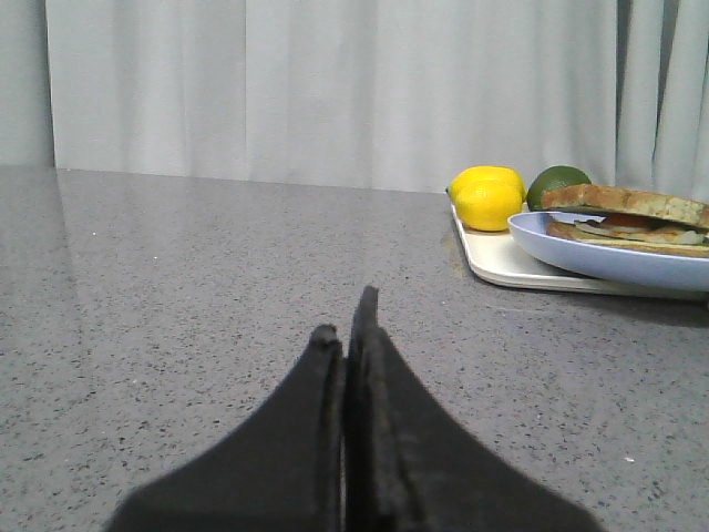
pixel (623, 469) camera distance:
25.0 centimetres
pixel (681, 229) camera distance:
45.5 centimetres
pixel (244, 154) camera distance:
79.2 centimetres
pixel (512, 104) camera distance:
74.9 centimetres
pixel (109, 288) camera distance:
41.7 centimetres
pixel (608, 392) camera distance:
30.9 centimetres
